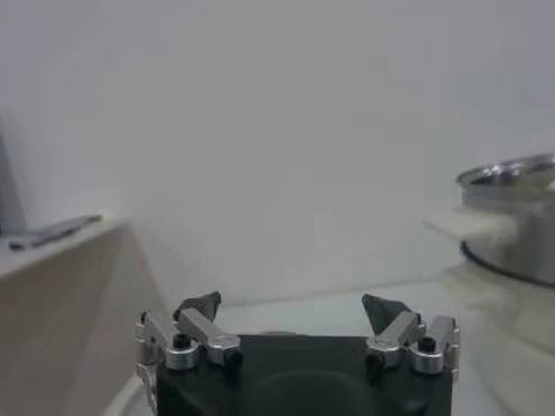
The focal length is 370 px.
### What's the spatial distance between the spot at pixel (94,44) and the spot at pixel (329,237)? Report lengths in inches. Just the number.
21.9

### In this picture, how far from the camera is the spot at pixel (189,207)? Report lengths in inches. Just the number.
27.7

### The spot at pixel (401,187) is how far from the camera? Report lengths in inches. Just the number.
26.1

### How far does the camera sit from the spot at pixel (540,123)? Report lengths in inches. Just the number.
24.7

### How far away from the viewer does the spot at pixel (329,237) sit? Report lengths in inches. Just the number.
27.1

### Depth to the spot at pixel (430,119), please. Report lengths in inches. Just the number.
25.3

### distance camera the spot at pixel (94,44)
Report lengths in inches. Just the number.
26.6

